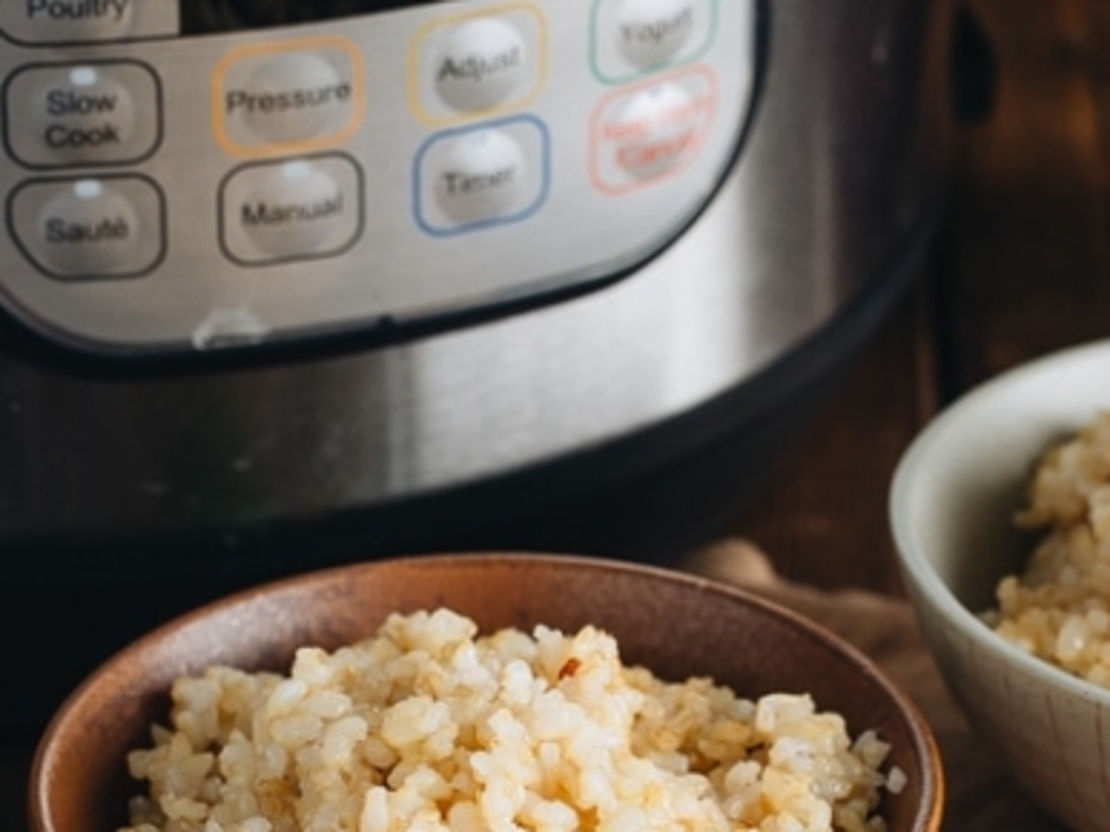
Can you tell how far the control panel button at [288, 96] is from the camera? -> 53.9 cm
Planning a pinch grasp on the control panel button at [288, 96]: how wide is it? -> 2.1 cm
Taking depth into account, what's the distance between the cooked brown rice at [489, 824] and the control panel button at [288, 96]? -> 12.2 cm
